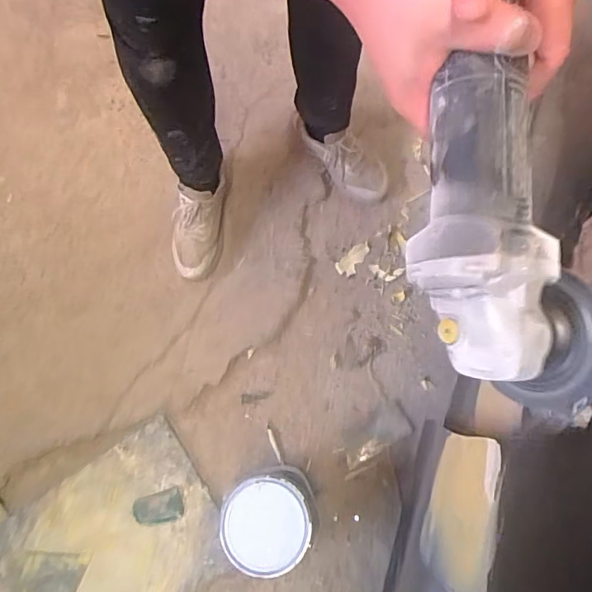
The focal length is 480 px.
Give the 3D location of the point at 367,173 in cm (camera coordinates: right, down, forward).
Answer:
(16.0, -27.5, 107.1)

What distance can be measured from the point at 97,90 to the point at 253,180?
473 mm

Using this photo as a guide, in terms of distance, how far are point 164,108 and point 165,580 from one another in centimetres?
87.9

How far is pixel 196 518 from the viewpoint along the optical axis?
3.174ft

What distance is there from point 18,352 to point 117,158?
1.637ft

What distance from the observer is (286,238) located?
3.615ft

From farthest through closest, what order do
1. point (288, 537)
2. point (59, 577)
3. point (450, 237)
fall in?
point (59, 577) > point (288, 537) > point (450, 237)

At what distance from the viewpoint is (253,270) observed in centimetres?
108.2

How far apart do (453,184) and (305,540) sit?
0.710 metres

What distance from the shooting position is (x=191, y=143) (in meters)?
0.890

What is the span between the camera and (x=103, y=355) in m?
1.054

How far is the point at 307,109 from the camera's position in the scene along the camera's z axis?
0.998 meters

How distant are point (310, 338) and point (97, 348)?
0.463 meters

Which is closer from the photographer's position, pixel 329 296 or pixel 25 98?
pixel 329 296

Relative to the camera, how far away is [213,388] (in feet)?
3.403

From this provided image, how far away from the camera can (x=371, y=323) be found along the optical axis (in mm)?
1048

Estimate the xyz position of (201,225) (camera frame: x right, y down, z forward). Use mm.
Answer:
(-199, -149, 1017)

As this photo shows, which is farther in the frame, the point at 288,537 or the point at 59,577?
the point at 59,577

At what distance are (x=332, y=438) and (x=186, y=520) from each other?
329mm

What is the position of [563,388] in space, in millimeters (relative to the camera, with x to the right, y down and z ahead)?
(165, 57, 295)

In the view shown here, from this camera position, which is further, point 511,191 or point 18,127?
point 18,127

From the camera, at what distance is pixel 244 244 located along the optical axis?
1.094 metres

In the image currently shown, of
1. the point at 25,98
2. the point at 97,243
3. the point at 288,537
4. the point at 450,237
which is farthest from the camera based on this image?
the point at 25,98
